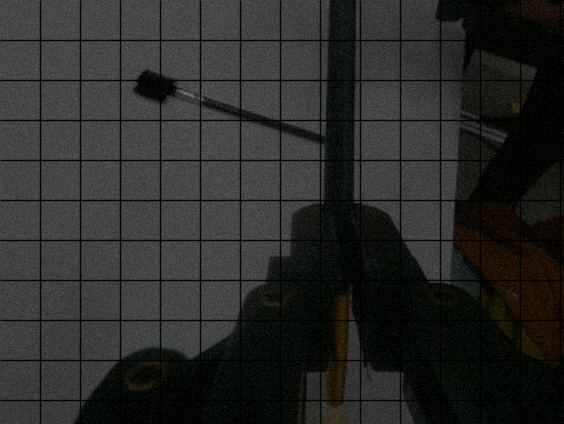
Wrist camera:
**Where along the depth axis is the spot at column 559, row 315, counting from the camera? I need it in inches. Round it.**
11

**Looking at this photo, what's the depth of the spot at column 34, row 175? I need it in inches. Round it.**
9

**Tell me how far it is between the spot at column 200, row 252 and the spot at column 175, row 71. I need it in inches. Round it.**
6

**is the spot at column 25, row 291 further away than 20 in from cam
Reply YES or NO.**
NO

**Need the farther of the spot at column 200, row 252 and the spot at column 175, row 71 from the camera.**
spot at column 175, row 71

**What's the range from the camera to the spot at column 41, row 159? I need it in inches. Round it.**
10

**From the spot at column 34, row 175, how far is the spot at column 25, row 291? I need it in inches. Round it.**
3

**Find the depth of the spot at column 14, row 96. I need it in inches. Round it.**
10

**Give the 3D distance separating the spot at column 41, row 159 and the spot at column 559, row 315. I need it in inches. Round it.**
15

